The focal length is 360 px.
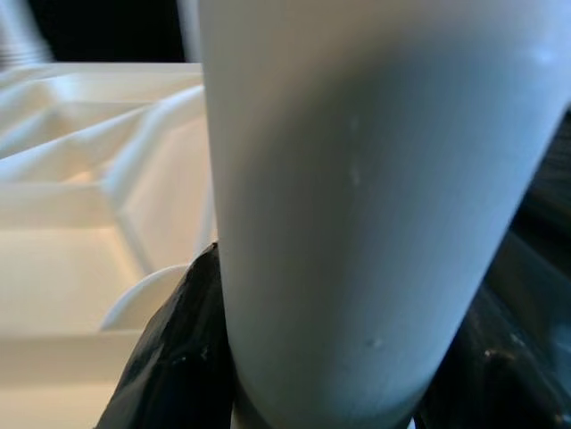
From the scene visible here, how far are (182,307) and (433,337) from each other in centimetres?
4.1

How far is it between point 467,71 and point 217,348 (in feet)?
0.173

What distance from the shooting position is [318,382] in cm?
5.3

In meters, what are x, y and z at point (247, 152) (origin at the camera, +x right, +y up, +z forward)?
(-0.006, 0.008, 0.051)

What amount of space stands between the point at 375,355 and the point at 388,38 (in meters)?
0.041

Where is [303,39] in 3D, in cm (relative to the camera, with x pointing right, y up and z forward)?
(0.2, 2.0, 4.2)

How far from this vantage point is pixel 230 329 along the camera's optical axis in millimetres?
60

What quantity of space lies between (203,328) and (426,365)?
36mm

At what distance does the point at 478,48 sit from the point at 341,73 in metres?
0.016

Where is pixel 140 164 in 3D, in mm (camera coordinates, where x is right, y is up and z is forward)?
(-95, 30, 232)

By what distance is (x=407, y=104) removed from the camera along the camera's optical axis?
0.042 metres

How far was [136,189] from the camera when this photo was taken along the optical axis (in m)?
0.208

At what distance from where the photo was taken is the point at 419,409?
0.209 ft

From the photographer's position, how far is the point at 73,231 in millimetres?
180

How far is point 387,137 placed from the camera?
0.145 ft

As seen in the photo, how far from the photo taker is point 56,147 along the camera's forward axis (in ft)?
0.796

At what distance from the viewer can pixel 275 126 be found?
1.87 inches

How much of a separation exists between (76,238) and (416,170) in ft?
0.581
